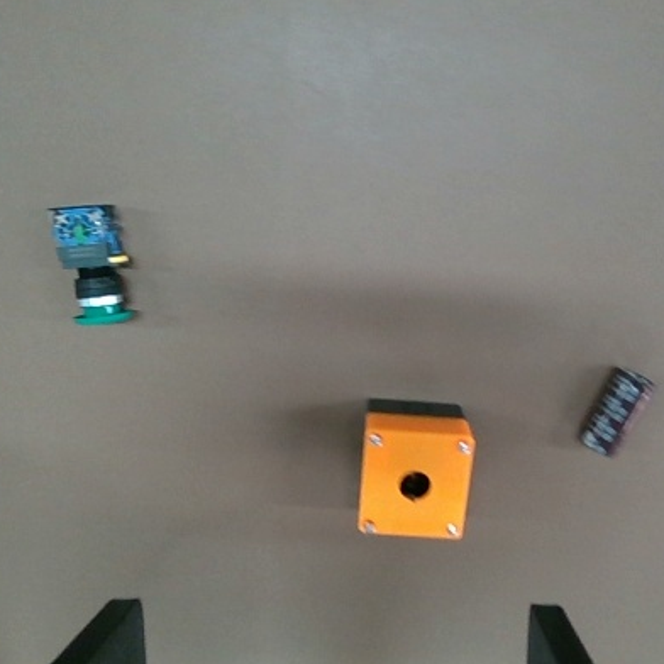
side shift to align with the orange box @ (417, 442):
right by 3.5 cm
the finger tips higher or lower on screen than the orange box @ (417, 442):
lower
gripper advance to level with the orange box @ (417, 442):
27.4 cm
